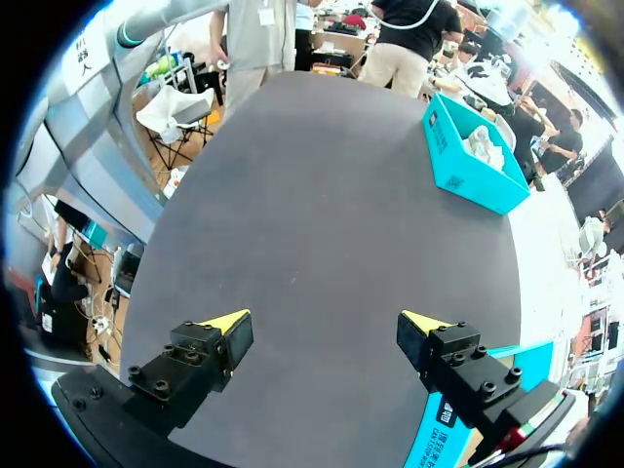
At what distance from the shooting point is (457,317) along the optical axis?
343mm

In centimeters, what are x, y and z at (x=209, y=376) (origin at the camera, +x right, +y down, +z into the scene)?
(-4.4, 5.2, 5.5)

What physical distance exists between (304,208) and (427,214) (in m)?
0.282

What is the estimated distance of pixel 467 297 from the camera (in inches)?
14.27

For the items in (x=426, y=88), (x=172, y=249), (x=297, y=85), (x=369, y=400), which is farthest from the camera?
(x=426, y=88)

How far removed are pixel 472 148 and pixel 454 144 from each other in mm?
246

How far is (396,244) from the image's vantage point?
0.396 m

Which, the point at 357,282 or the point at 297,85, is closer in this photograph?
the point at 357,282

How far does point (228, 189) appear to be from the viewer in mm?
407

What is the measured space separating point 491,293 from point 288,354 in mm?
481

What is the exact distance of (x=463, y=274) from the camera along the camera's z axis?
0.385 meters

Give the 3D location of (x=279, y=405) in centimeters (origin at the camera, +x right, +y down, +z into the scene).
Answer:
(-7.8, 27.5, 25.3)

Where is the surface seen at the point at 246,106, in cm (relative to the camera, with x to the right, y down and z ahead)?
(-27.2, -45.2, 55.1)

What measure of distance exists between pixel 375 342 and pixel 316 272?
16.3 cm

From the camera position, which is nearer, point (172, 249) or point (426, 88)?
point (172, 249)

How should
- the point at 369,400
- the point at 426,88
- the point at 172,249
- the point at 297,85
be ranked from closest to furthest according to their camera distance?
the point at 369,400 < the point at 172,249 < the point at 297,85 < the point at 426,88

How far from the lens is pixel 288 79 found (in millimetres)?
666

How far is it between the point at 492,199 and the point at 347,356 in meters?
0.564

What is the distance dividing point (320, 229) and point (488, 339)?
0.472 meters

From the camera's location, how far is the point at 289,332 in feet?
1.013

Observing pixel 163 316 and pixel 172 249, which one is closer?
pixel 163 316

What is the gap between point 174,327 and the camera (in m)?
0.278

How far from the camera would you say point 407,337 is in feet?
0.312
